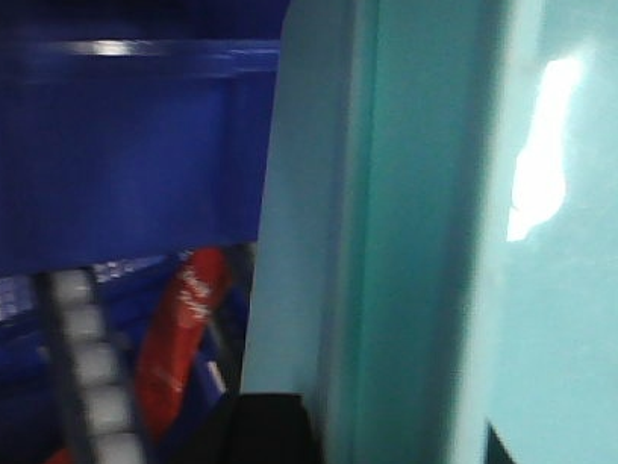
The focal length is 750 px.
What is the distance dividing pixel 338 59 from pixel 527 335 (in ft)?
0.26

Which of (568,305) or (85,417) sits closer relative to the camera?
(568,305)

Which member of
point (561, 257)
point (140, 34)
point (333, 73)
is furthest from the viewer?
point (140, 34)

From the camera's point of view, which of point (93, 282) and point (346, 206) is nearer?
point (346, 206)

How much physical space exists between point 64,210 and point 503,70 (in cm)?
47.6

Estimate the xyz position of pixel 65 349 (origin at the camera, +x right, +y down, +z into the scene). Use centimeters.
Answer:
(-17.0, 8.2, 53.6)

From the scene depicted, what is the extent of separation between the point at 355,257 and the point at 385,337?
0.050ft

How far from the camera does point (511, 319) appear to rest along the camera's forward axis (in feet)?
0.53

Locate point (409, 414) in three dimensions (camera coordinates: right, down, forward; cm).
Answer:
(1.1, 2.0, 8.1)

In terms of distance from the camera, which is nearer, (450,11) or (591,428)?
(450,11)

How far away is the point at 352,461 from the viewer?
0.09 metres

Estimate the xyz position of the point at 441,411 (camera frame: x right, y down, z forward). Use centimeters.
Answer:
(1.4, 1.8, 7.7)

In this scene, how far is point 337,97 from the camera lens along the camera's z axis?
12.0cm

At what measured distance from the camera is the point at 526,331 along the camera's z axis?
0.16m

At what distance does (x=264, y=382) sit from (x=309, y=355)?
6.0 centimetres

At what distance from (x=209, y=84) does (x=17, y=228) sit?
0.521 ft

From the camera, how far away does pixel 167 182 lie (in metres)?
0.53

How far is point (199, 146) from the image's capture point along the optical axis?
52.0cm

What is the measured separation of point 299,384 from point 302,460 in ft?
0.11

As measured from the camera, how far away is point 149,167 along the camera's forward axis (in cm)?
51.7

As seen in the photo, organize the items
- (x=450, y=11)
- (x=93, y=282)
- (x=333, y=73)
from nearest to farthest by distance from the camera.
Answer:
(x=450, y=11)
(x=333, y=73)
(x=93, y=282)

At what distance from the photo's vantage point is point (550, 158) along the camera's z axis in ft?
0.51

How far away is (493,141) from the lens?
7.5cm
